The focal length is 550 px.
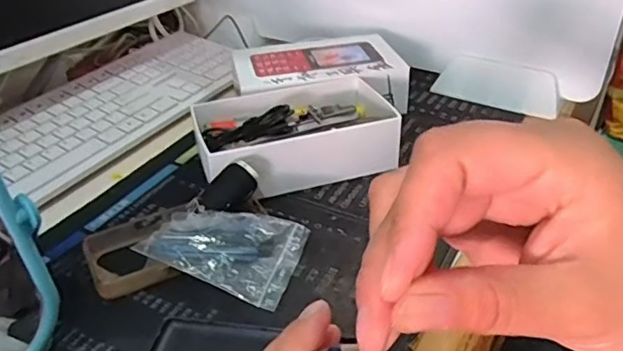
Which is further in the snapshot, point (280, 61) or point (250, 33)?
point (250, 33)

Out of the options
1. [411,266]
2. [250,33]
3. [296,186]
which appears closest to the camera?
[411,266]

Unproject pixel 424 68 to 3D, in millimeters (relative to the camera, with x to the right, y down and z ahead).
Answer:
(134, -127, 656)

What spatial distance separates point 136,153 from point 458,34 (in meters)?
0.368

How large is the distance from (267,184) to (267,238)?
0.253 feet

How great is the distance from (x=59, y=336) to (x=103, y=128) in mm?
243

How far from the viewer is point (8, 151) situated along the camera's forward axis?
19.80 inches

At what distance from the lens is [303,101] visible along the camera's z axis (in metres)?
0.530

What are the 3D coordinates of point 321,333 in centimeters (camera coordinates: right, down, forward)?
(0.4, 6.0, 20.9)

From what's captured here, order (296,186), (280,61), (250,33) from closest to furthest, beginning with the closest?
1. (296,186)
2. (280,61)
3. (250,33)

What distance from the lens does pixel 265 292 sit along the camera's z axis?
1.221 feet

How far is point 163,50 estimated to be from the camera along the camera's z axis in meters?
0.684

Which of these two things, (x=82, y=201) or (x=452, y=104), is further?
(x=452, y=104)

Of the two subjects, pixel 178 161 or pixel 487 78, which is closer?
pixel 178 161

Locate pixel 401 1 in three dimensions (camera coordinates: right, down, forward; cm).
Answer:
(10.4, -20.0, 63.5)

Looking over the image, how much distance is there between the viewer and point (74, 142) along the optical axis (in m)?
0.521

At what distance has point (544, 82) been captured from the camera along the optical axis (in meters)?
0.582

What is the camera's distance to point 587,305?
16.5 cm

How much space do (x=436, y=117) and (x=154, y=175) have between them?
28.7cm

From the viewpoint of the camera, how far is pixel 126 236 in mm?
420

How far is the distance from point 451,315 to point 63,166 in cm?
42.8

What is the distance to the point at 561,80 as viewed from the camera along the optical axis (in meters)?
0.575

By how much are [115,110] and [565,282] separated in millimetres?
497
